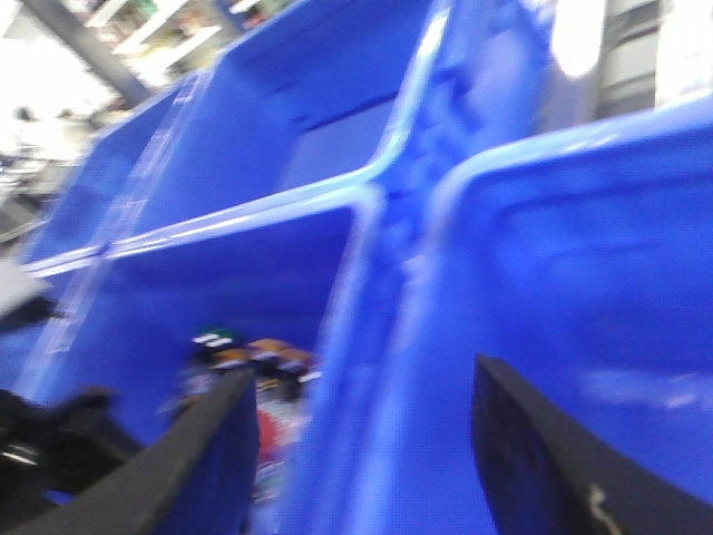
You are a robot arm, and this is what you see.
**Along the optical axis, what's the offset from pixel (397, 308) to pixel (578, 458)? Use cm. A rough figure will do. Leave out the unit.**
-25

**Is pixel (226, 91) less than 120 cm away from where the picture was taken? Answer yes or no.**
Yes

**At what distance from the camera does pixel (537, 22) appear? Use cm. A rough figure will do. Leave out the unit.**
51

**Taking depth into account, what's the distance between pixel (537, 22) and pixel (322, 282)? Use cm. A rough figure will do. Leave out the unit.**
31

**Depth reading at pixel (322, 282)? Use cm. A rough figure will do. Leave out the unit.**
46

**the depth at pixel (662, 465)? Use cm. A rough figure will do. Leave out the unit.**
30

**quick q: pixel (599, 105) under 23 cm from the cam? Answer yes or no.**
No

